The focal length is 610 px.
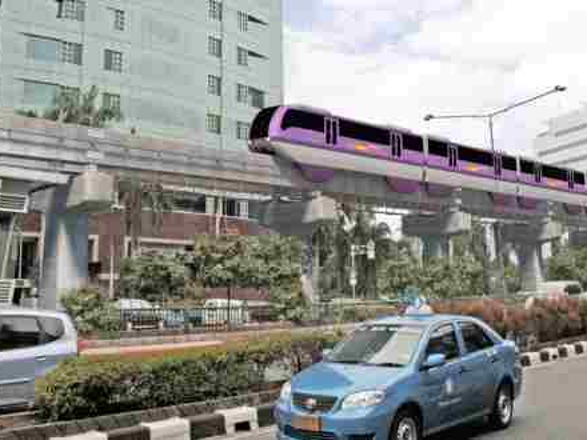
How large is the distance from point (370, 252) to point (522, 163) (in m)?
11.1

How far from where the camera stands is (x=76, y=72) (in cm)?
4465

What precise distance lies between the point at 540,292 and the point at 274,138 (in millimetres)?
21857

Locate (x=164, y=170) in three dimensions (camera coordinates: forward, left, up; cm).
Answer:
(2245, 467, 182)

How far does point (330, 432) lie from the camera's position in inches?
236

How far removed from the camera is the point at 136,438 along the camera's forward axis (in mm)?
7302

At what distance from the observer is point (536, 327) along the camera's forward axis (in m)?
17.0

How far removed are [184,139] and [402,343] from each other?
143 feet

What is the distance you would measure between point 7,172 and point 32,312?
10.6 meters

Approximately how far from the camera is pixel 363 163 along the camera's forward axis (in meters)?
25.7

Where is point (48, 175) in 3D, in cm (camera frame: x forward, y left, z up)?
(1933, 757, 139)

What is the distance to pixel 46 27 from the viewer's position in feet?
144

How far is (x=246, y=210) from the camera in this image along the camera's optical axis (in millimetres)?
51060

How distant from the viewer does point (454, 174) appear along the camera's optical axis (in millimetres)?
30025

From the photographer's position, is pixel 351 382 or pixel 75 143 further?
pixel 75 143

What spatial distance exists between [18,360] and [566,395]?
863 cm

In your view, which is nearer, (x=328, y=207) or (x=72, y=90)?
(x=328, y=207)

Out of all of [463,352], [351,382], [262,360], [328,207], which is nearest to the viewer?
[351,382]

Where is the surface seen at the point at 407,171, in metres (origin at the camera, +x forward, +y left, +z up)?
(27.82, -5.27, 2.25)

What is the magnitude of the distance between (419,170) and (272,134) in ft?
28.1

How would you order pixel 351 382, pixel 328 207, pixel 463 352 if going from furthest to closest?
pixel 328 207 > pixel 463 352 > pixel 351 382

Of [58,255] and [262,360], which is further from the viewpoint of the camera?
[58,255]

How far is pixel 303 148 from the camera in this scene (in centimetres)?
2383
